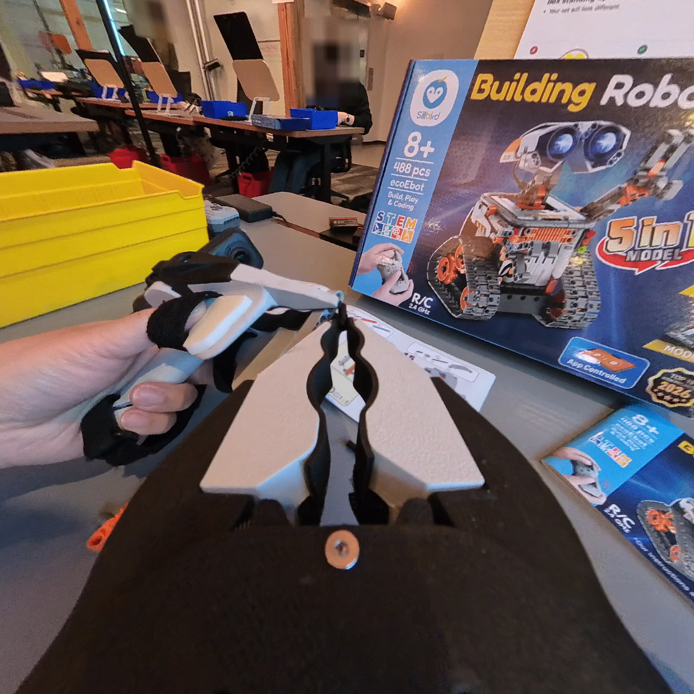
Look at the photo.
Q1. Would you say the surface at [671, 682] lies more than 5.3 centimetres from where the camera is? True or false?
A1. true

Q2. Does the camera see the surface at [29, 390] from a shorter distance than the surface at [220, 116]? True or false?
A2. true

Q3. Estimate the camera's range to the surface at [645, 479]. (in centimeters)
A3. 20.1

Q4. Of the two, the surface at [274, 397] and the surface at [659, 501], which is closest to the camera?
A4. surface at [274, 397]

Q5. the camera and the surface at [74, 524] less than 40 centimetres apart? True or false?
A5. true

